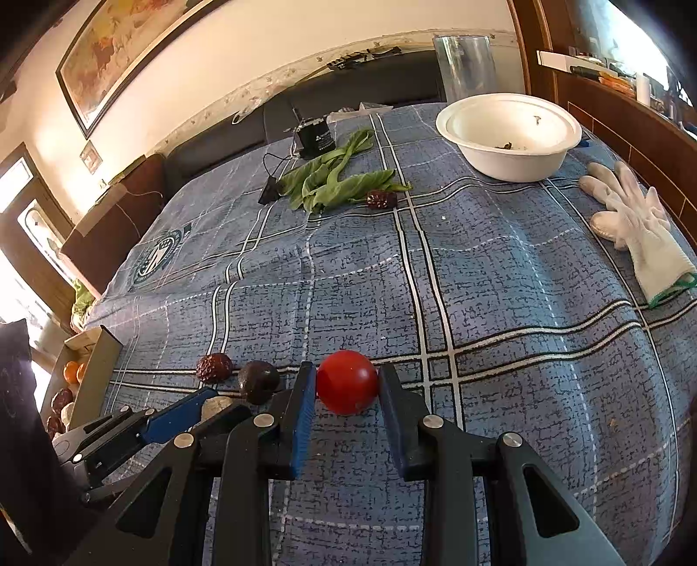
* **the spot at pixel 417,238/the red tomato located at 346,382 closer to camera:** the red tomato located at 346,382
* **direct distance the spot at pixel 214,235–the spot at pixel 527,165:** 356 millimetres
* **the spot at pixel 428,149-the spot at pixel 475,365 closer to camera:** the spot at pixel 475,365
